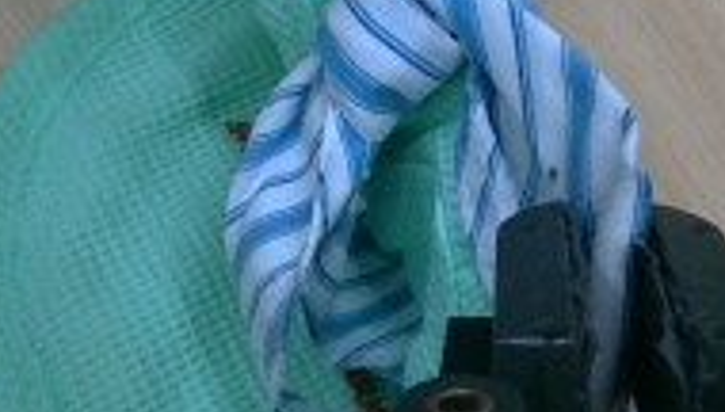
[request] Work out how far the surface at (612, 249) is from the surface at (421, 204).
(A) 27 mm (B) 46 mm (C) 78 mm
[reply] A
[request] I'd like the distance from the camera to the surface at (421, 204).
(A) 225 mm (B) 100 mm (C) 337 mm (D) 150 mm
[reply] B
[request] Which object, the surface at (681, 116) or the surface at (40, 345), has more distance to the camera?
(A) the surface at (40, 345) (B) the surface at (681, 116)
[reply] B
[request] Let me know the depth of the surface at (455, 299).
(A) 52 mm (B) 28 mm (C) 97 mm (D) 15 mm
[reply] C
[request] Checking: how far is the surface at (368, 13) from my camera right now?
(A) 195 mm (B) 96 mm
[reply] B
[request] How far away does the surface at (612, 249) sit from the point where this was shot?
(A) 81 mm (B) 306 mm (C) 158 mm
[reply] A
